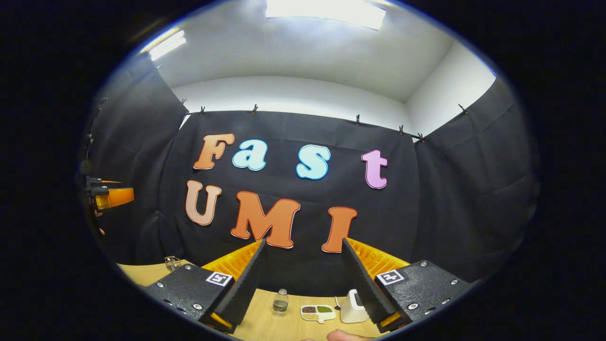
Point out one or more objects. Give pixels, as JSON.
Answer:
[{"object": "small glass container", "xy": [171, 263]}, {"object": "white box-shaped appliance", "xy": [351, 306]}, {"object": "clear bottle", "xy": [280, 301]}]

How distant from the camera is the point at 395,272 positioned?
5.8 cm

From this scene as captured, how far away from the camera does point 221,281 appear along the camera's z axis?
0.056 meters
